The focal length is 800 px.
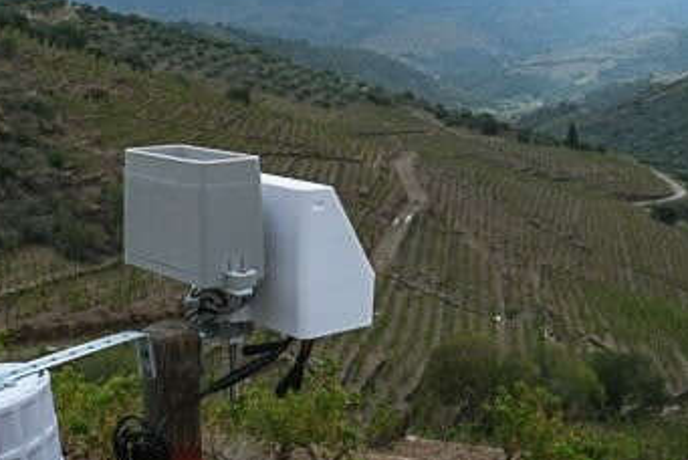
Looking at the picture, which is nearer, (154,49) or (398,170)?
(398,170)

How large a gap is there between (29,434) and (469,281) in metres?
30.2

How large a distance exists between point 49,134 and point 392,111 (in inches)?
1878

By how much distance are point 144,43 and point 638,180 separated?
4512 centimetres

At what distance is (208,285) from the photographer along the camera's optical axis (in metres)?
3.17

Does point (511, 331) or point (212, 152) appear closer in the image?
point (212, 152)

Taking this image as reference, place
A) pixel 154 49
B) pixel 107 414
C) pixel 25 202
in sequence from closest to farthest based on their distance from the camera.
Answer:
pixel 107 414
pixel 25 202
pixel 154 49

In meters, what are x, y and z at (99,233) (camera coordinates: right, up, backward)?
(-7.86, -0.06, -26.41)

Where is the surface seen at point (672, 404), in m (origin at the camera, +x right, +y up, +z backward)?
(9.65, -5.10, -23.00)

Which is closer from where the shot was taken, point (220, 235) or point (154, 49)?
point (220, 235)

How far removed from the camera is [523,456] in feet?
24.1

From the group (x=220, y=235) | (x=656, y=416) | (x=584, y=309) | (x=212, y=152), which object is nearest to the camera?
(x=220, y=235)

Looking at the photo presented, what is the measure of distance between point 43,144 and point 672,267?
32.7m

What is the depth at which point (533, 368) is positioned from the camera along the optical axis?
18209mm

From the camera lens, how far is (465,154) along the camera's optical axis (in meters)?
58.5

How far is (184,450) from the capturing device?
319 centimetres

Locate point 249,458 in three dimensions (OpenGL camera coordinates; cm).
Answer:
(-82, -200, -716)

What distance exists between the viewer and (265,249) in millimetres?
3406

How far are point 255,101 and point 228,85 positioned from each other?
8.76m

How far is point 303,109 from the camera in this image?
63699 mm

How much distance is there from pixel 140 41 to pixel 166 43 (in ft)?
8.17

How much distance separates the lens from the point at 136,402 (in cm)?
697

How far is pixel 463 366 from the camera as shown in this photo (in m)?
18.9
